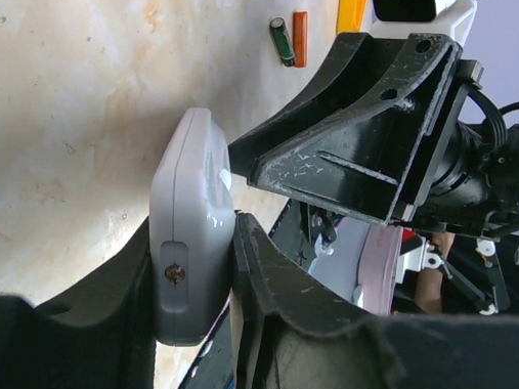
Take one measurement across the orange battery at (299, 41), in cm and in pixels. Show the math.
True span ≈ 4.2 cm
Edge pixels: (299, 12), (299, 67)
Span in the image = 67 − 12 = 55 px
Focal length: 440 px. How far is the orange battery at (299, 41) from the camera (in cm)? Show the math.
Depth = focal length × true span / span in the image = 440 × 4.2 / 55 = 33.6 cm
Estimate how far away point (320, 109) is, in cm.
24.6
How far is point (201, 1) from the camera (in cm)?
22.5
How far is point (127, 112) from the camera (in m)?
0.19
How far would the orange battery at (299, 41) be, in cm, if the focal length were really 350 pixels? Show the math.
Depth = focal length × true span / span in the image = 350 × 4.2 / 55 = 26.7 cm
